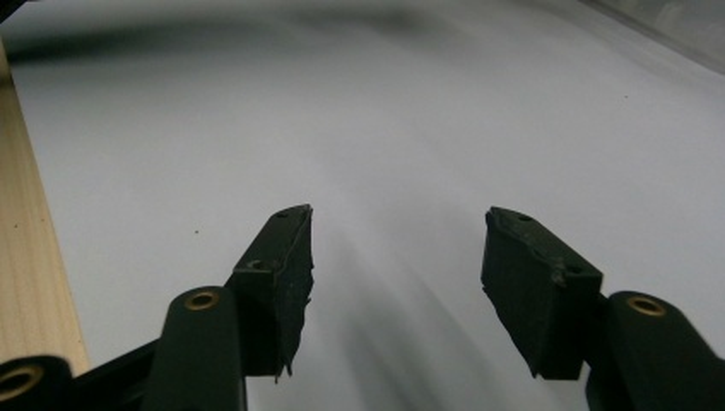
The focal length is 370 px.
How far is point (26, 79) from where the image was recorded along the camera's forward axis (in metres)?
0.21

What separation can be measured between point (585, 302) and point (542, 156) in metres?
0.11

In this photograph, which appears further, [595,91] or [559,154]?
[595,91]

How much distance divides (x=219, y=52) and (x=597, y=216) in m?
0.22

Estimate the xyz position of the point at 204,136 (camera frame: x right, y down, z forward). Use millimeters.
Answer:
(-76, -33, 178)

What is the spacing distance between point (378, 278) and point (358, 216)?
1.09 inches

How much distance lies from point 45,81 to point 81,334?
16.7 centimetres

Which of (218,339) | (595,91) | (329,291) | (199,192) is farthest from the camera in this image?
(595,91)

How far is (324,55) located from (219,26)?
8.0 cm

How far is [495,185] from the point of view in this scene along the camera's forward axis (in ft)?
0.51

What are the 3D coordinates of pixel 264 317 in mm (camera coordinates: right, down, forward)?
(-19, 21, 70)

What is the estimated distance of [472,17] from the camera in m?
0.24

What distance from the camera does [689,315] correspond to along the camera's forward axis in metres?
0.12

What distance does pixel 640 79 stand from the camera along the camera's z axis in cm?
19.4

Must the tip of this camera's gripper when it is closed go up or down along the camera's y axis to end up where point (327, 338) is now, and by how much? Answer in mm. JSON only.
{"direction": "down", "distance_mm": 36}

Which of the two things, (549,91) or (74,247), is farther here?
(549,91)

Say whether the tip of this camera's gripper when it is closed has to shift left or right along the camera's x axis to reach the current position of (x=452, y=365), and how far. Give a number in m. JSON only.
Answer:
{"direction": "right", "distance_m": 0.019}

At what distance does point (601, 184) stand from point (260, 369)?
0.15 meters

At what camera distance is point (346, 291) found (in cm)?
12.9

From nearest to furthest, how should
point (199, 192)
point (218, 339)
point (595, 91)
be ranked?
point (218, 339) < point (199, 192) < point (595, 91)

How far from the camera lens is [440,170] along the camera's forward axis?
16.0 cm

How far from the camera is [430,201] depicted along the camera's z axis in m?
0.15

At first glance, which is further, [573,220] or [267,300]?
[573,220]

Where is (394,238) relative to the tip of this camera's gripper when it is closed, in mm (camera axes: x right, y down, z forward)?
(3, 6, 29)

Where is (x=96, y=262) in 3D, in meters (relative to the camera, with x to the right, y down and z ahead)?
(-0.100, 0.022, 0.139)

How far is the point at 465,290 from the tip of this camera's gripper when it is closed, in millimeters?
38

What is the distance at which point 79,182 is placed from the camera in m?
0.16
